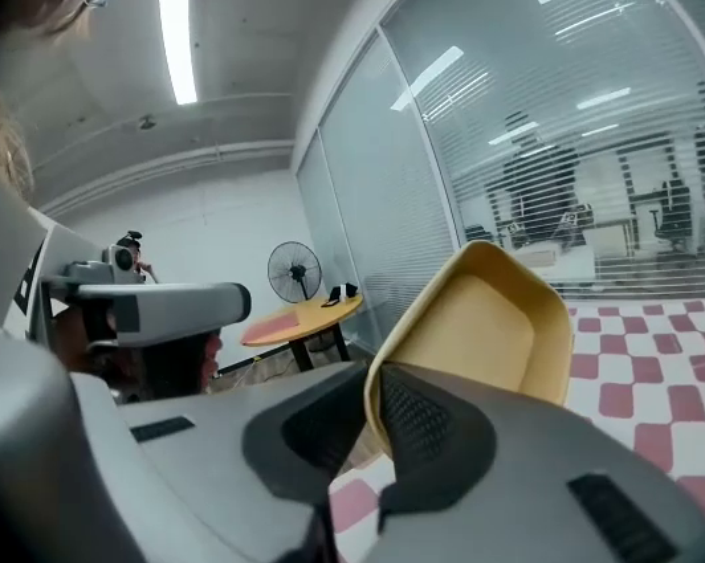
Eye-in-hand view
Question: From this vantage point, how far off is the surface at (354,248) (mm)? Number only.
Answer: 1718

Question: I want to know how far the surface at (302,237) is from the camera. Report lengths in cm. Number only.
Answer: 287.8

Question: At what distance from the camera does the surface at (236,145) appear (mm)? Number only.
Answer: 2015

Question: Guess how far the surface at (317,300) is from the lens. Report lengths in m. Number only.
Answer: 1.986

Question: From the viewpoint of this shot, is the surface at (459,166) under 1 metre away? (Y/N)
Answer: Y

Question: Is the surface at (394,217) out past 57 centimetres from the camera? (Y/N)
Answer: Y

